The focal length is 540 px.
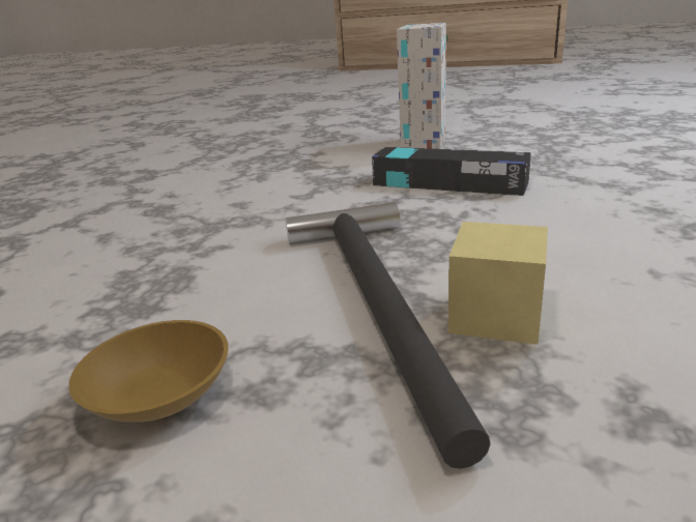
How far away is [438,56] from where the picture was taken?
728 millimetres

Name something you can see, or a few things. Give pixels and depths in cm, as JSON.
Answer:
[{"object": "box", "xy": [422, 85], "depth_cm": 75.0}, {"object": "hammer", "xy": [400, 328], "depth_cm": 33.8}, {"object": "block", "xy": [497, 281], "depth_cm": 34.3}, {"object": "bowl", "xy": [149, 371], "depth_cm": 35.3}]

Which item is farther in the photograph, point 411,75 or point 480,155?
point 411,75

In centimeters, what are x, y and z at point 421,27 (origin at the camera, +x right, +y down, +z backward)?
(9.8, -31.4, -72.5)

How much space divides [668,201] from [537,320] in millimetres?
317

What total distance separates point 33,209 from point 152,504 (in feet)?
1.793

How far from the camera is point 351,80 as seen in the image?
1530 millimetres

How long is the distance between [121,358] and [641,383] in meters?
0.320

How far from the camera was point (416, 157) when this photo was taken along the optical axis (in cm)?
63.5

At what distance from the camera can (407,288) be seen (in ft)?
1.422

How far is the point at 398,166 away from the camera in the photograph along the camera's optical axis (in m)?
0.647

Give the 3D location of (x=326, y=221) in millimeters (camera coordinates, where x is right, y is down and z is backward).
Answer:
(-20, -38, -518)

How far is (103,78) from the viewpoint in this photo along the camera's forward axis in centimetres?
202.1

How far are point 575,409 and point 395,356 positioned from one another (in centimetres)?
10.6

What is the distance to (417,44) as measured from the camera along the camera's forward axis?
2.386ft

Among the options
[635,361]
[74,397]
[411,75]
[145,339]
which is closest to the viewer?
[74,397]

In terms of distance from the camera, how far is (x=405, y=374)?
31.2 cm

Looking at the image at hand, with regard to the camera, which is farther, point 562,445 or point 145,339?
point 145,339
